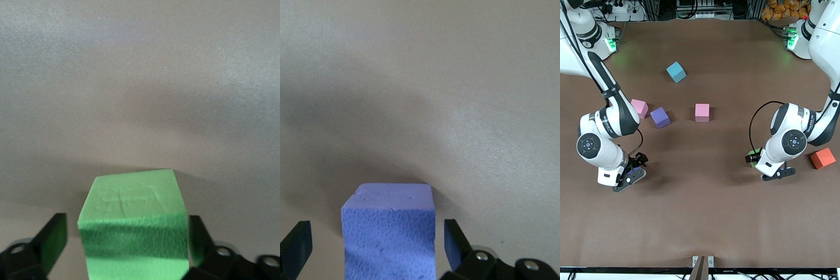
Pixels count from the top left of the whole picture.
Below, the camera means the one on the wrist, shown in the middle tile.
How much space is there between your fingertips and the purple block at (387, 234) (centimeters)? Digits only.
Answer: 3.2
